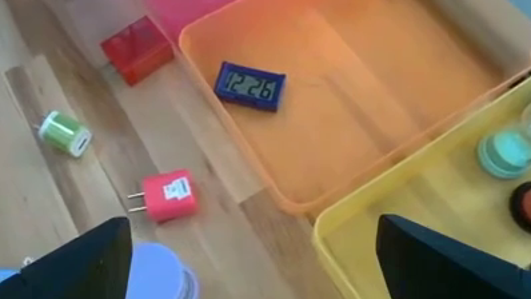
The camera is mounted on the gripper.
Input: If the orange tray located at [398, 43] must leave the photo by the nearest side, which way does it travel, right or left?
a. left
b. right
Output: b
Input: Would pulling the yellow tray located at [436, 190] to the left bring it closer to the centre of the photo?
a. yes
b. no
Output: a
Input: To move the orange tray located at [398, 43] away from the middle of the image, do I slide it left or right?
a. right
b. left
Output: a
